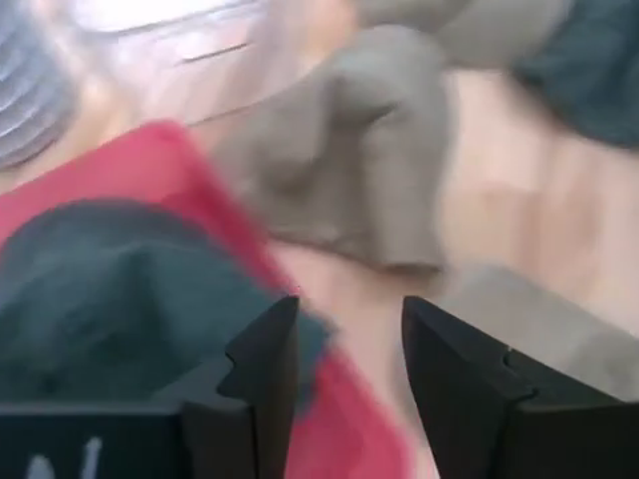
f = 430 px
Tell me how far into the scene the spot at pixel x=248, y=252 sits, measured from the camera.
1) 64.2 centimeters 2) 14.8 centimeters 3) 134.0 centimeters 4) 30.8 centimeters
4
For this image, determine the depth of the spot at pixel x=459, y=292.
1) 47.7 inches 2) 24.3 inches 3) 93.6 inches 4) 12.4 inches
4
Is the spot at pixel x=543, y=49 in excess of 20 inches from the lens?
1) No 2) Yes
1
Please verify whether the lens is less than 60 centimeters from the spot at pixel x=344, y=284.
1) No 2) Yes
2
